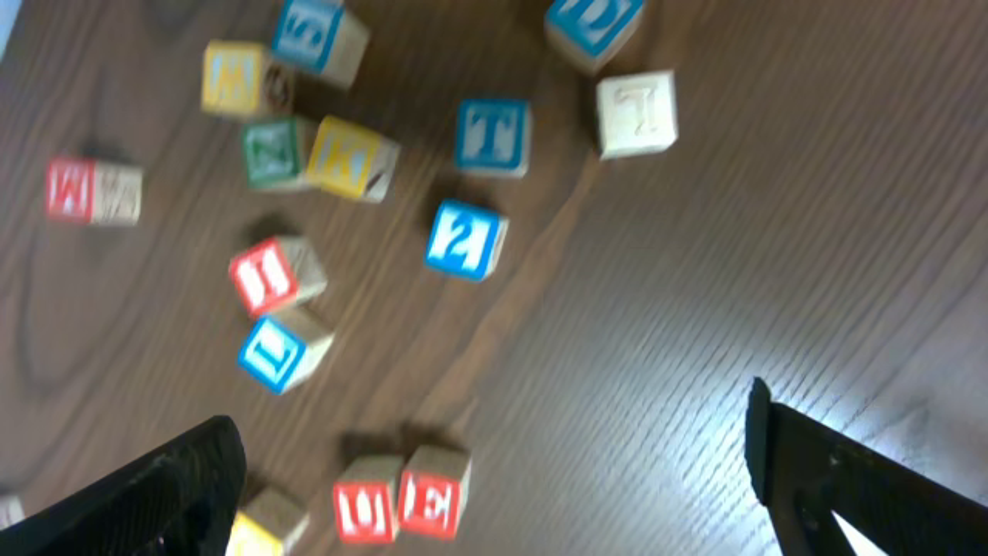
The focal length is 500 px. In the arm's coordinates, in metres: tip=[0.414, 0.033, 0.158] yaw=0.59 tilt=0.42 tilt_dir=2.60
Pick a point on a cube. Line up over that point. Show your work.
Cube: pixel (496, 121)
Spot straight below the gripper: (551, 327)
Gap right in the picture: about -0.023 m
Gap up in the picture: about 0.097 m
Picture right, in the arm's axes = (cos(yaw), sin(yaw)) = (cos(0.59), sin(0.59)) = (0.831, 0.556)
Picture up, in the arm's axes = (-sin(yaw), cos(yaw)) = (-0.556, 0.831)
Move = gap right * picture right + gap up * picture up = -0.023 * (0.831, 0.556) + 0.097 * (-0.556, 0.831) = (-0.073, 0.068) m
New position = tip + move = (0.414, 0.033) + (-0.073, 0.068) = (0.341, 0.101) m
Length of the move = sqrt((-0.073)^2 + 0.068^2) = 0.100 m
Lined up before the move (within 0.02 m)? 0.100 >= 0.02, so no
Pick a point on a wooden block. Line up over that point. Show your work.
Wooden block: pixel (94, 187)
Spot straight below the gripper: (551, 327)
Gap right in the picture: about -0.242 m
Gap up in the picture: about 0.072 m
Picture right, in the arm's axes = (cos(yaw), sin(yaw)) = (cos(0.59), sin(0.59)) = (0.831, 0.556)
Picture up, in the arm's axes = (-sin(yaw), cos(yaw)) = (-0.556, 0.831)
Move = gap right * picture right + gap up * picture up = -0.242 * (0.831, 0.556) + 0.072 * (-0.556, 0.831) = (-0.241, -0.075) m
New position = tip + move = (0.414, 0.033) + (-0.241, -0.075) = (0.173, -0.042) m
Length of the move = sqrt((-0.241)^2 + (-0.075)^2) = 0.252 m
Lined up before the move (within 0.02 m)? 0.252 >= 0.02, so no
